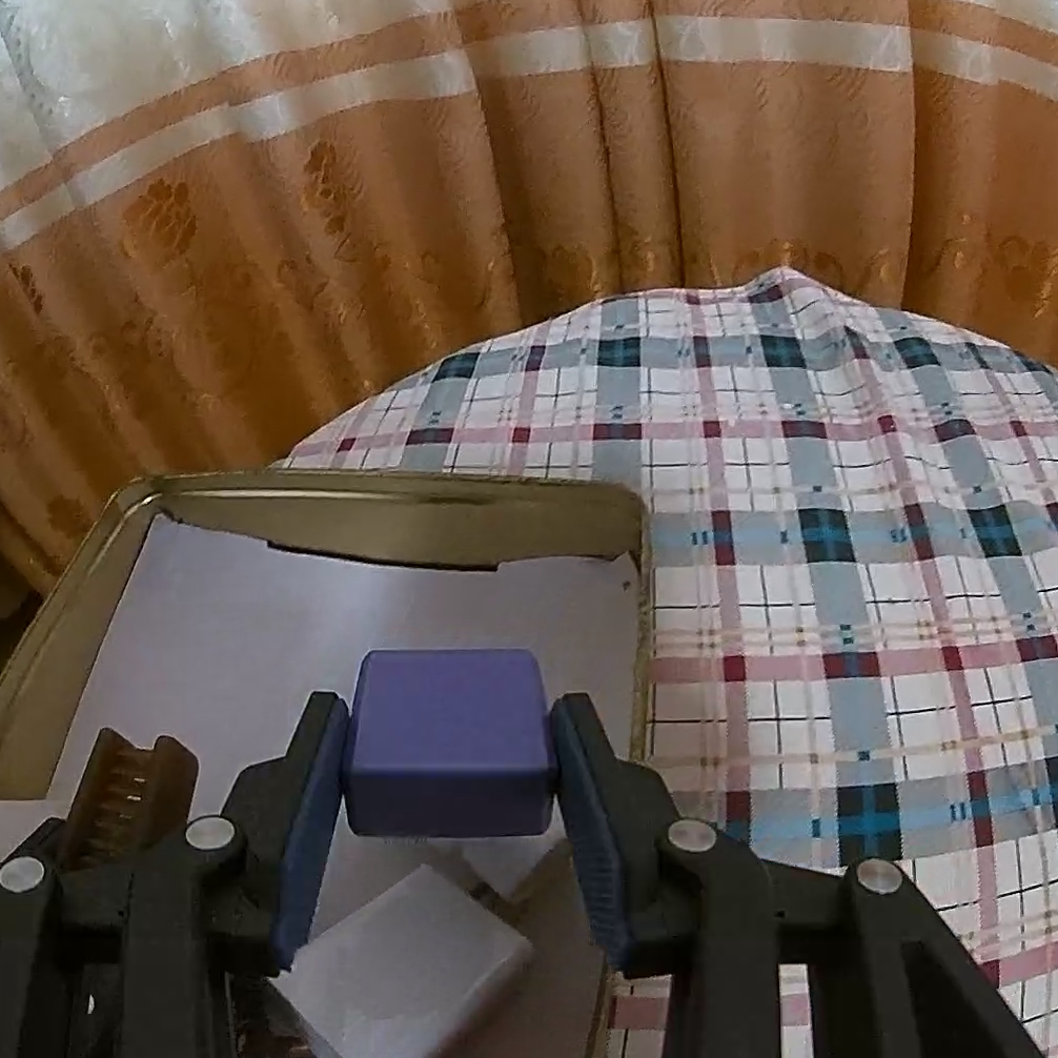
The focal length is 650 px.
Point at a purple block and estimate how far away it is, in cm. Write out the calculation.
Pixel: (446, 756)
Endpoints: (350, 743), (549, 743)
Apparent size = 549 - 350 = 199 px
True size ~ 3.5 cm
Distance = focal length * true size / apparent size = 650 * 3.5 / 199 = 11.4 cm
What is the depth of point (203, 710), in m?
0.206
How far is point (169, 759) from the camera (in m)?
0.137
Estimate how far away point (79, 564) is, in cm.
21.3
